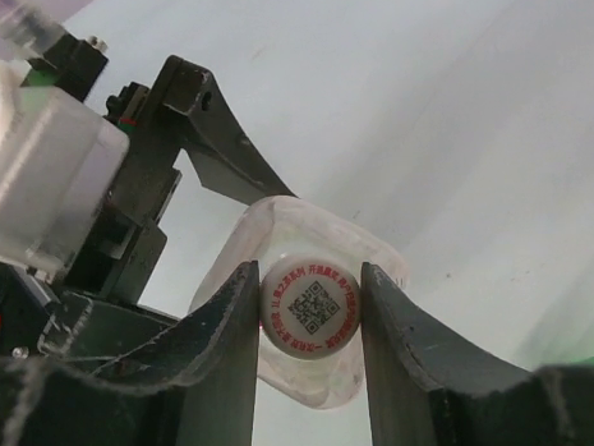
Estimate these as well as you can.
What's the distance from my viewpoint to point (41, 206)? Use metres. Digits only. 0.125
How far does the white cap at (311, 306) lie from the point of view of this shot? Use metres. Digits only. 0.137
Would you say point (7, 3) lies more than 0.1 metres from where the camera is? Answer yes or no. yes
what is distance of point (47, 258) to the camera
Use metres. Digits only. 0.130
